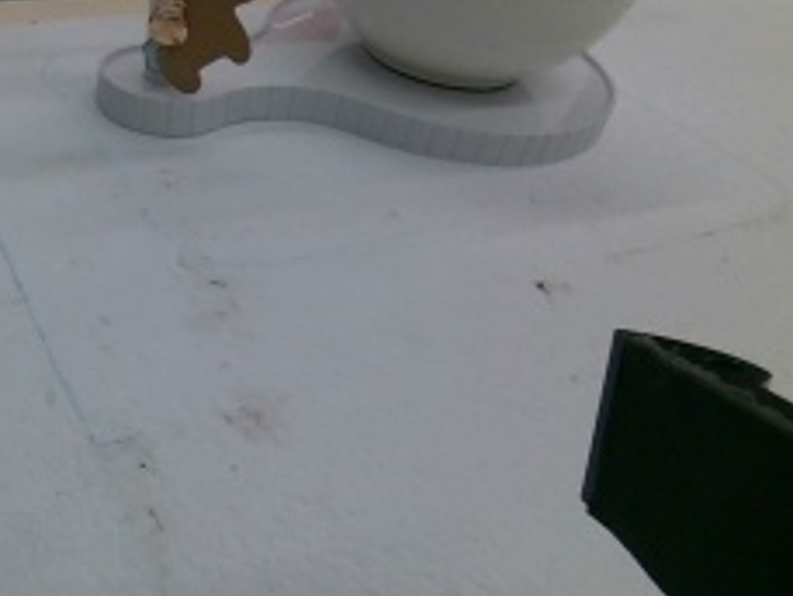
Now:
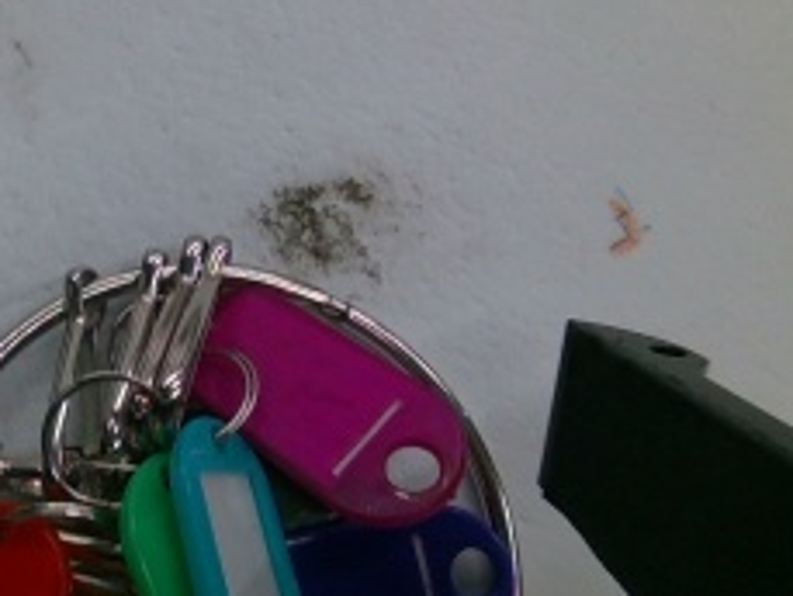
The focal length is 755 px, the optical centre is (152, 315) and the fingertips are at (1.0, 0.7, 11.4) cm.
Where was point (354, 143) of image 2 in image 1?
out of view
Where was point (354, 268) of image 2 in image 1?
out of view
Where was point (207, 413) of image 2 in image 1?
out of view
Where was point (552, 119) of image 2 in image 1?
[579, 591]
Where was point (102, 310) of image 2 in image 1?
out of view
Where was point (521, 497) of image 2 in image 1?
out of view
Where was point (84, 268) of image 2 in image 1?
out of view
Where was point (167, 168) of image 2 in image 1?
out of view
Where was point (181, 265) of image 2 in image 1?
out of view
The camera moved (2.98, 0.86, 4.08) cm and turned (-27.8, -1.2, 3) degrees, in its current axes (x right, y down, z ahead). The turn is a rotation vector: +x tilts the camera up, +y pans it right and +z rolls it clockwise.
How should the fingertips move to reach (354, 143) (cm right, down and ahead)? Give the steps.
Same point in image 1: out of view, so can't triangulate
Estimated depth: about 14.2 cm
Right of the camera = (x - centre x) * depth / focal length = (354 - 152) * 14.2 / 755 = 3.8 cm
Down from the camera = (y - centre y) * depth / focal length = (143 - 315) * 14.2 / 755 = -3.2 cm
From the fingertips = (right, down, depth) - fingertips = (3.8, -3.2, 14.2) - (1.0, 0.7, 11.4) = (2.8, -3.9, 2.8) cm
Would closing now pinch that exact spot? no
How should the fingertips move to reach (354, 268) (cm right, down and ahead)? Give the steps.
Same point in image 1: out of view, so can't triangulate
Estimated depth: about 13.3 cm
Right of the camera = (x - centre x) * depth / focal length = (354 - 152) * 13.3 / 755 = 3.6 cm
Down from the camera = (y - centre y) * depth / focal length = (268 - 315) * 13.3 / 755 = -0.8 cm
From the fingertips = (right, down, depth) - fingertips = (3.6, -0.8, 13.3) - (1.0, 0.7, 11.4) = (2.6, -1.5, 1.9) cm
Would closing now pinch that exact spot? no
